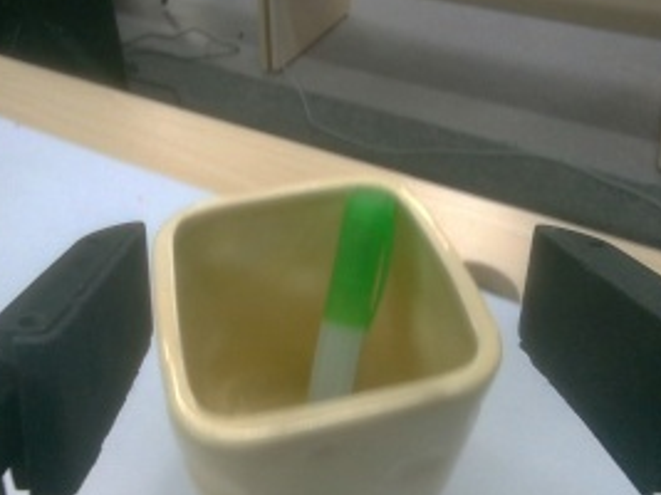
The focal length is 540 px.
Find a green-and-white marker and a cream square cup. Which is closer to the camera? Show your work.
Green-and-white marker: at (357, 293), depth ~ 16.4 cm
Cream square cup: at (328, 414), depth ~ 11.9 cm
Compare the depths: 11.9 < 16.4
Closer to the camera: cream square cup
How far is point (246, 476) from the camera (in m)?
0.126
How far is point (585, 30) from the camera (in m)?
2.050
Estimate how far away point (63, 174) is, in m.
0.364
